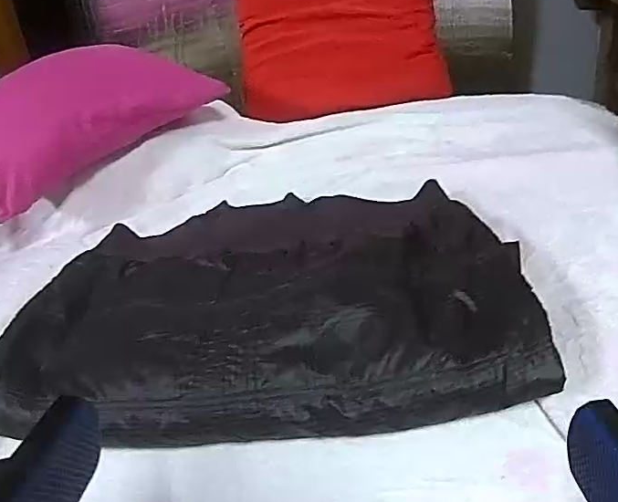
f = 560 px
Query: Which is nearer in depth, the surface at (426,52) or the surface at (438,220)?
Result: the surface at (438,220)
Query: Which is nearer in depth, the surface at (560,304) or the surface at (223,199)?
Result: the surface at (560,304)
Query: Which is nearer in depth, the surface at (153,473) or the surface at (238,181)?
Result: the surface at (153,473)
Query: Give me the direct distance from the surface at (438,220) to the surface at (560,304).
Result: 15.1 centimetres
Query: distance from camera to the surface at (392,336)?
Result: 43.0 centimetres
